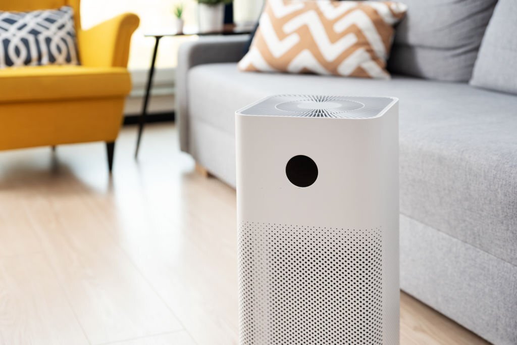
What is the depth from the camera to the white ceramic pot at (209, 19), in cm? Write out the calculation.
Opposite edges: (207, 4), (207, 32)
True size across the view ≈ 13.0 cm
Apparent size = 32 - 4 = 28 px
Focal length ≈ 660 px
Depth = focal length * true size / apparent size = 660 * 13.0 / 28 = 306.4 cm
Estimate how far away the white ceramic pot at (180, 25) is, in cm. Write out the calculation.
Opposite edges: (179, 17), (180, 34)
True size across the view ≈ 7.4 cm
Apparent size = sqrt((180 - 179)^2 + (34 - 17)^2) = 17 px
Depth = focal length * true size / apparent size = 660 * 7.4 / 17 = 287.3 cm
